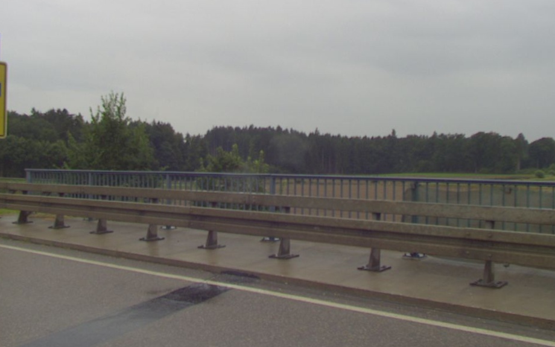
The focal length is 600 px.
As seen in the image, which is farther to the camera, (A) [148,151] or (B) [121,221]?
(A) [148,151]

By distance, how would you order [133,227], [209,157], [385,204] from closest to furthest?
[385,204] → [133,227] → [209,157]

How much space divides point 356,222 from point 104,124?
19025 mm

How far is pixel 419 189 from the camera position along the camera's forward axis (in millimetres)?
7822

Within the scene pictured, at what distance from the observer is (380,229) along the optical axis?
6933 mm

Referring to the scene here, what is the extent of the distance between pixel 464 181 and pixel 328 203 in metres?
1.66

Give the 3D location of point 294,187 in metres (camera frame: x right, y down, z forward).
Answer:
(0.24, 0.19, 8.96)

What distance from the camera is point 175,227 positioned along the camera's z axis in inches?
347

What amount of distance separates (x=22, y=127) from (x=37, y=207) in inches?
337

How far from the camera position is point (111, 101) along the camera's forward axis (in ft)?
78.9

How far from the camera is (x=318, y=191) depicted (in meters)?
8.86

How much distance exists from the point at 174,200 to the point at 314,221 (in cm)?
273

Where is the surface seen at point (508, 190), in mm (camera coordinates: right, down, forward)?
(2670, 186, 7210)

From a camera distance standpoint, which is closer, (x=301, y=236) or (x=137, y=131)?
(x=301, y=236)

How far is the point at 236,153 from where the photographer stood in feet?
60.5

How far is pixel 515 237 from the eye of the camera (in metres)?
6.06

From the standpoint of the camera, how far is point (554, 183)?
22.7 ft

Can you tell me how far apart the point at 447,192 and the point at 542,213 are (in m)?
1.59

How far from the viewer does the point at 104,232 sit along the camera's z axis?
1046 centimetres

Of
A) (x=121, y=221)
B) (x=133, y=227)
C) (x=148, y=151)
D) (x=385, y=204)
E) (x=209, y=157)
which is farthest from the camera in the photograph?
(x=148, y=151)

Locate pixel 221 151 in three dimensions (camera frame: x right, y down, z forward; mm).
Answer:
(-1724, -638, 18039)

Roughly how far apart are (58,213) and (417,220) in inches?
252

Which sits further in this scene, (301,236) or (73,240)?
(73,240)
